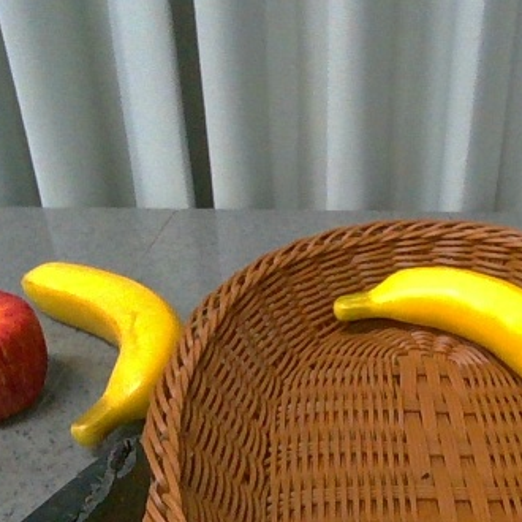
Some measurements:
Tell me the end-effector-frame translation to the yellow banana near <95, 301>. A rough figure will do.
left: 6 inches, then down: 5 inches, then forward: 10 inches

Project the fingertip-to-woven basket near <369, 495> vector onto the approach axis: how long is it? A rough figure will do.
about 5 inches

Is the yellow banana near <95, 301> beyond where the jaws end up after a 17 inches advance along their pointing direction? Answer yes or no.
no

